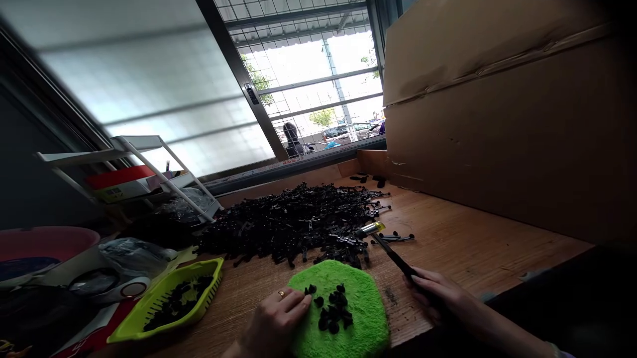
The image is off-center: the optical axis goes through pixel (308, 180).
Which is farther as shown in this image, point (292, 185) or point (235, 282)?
point (292, 185)

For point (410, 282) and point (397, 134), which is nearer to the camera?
point (410, 282)

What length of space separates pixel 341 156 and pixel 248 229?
28.66 inches

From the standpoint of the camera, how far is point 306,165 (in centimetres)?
92.6

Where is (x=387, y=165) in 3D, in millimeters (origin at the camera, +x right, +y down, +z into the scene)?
(370, -92, 734)

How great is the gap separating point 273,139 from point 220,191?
1.611 feet

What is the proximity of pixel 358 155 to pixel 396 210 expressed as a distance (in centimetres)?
58.5

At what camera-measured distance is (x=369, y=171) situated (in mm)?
917

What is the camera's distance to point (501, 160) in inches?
15.22

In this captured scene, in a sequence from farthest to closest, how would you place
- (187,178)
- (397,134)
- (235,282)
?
1. (187,178)
2. (397,134)
3. (235,282)

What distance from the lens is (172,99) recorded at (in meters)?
0.77

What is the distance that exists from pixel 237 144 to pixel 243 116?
20.3cm

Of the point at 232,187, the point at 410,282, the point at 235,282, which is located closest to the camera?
the point at 410,282

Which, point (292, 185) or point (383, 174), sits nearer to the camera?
point (383, 174)

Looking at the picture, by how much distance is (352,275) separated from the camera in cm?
31.8

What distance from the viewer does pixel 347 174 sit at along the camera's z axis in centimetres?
101.3

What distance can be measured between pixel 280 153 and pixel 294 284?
77.4 cm

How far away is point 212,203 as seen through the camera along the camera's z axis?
833 millimetres

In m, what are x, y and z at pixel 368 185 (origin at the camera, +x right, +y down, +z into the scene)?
(0.309, 0.035, 0.802)

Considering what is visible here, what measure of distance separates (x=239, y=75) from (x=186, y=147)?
0.56 m

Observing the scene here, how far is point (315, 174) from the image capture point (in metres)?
0.94

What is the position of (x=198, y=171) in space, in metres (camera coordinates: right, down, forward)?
(-0.664, -0.067, 0.941)

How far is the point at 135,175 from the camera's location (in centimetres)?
57.6
